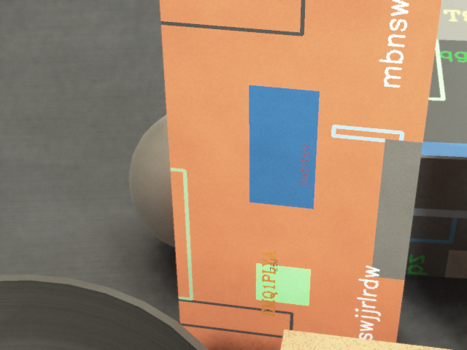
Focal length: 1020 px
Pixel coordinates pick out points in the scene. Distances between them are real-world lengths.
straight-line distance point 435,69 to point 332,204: 139mm
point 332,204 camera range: 353mm
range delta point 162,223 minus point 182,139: 92mm
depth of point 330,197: 351mm
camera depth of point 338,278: 375mm
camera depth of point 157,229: 445mm
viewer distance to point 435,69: 465mm
